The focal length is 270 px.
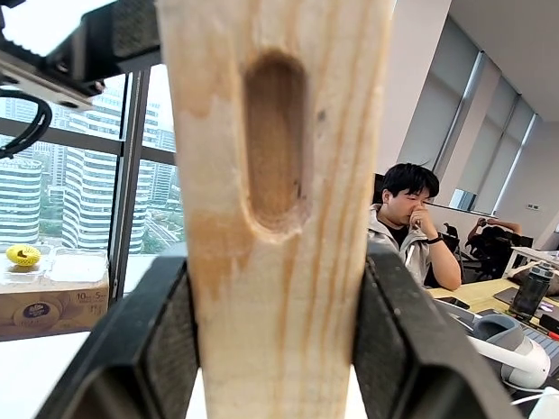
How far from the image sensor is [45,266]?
117.9cm

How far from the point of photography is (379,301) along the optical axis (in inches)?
2.38

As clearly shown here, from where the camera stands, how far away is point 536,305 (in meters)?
1.003

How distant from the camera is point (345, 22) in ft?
0.187

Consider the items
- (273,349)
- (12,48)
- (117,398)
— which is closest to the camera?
(117,398)

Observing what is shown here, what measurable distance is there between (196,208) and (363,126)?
42 mm

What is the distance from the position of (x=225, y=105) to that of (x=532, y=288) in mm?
1371

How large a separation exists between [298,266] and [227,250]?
1.8cm

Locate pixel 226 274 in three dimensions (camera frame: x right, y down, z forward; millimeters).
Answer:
(-13, 16, 67)

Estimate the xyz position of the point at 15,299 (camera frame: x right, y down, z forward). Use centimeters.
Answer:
(-99.5, 34.0, 99.4)

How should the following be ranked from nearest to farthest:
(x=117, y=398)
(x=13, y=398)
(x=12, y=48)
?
(x=117, y=398) → (x=12, y=48) → (x=13, y=398)

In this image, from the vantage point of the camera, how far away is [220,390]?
0.244 ft

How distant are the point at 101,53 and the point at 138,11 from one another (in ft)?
0.106

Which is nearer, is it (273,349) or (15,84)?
(273,349)

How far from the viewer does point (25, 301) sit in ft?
3.320

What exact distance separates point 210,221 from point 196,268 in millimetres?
13

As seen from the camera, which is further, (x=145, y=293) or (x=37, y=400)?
(x=37, y=400)

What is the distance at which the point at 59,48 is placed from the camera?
0.150 m

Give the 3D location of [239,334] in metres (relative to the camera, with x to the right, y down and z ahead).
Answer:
(-0.011, 0.033, 0.071)

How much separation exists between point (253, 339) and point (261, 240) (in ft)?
0.093

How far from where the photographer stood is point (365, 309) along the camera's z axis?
0.217ft

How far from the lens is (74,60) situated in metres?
0.151

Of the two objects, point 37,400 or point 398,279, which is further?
point 37,400
